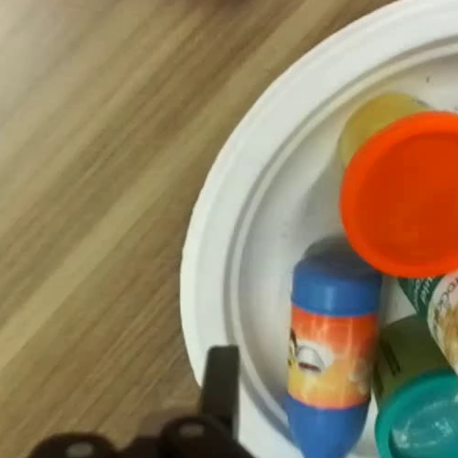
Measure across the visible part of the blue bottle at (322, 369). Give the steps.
Physical span ≈ 3.0 cm
Endpoints: (288, 366), (371, 374)
Span in the image = √((371 − 288)² + (374 − 366)²) = 83 px
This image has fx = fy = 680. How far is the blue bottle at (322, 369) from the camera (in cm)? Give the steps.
Distance from the camera = focal length × physical span / span in the image = 680 × 3.0 / 83 = 24.6 cm
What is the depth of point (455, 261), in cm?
20.5
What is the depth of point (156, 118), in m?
0.237
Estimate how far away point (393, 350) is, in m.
0.263
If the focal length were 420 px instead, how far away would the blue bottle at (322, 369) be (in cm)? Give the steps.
Distance from the camera = focal length × physical span / span in the image = 420 × 3.0 / 83 = 15.2 cm
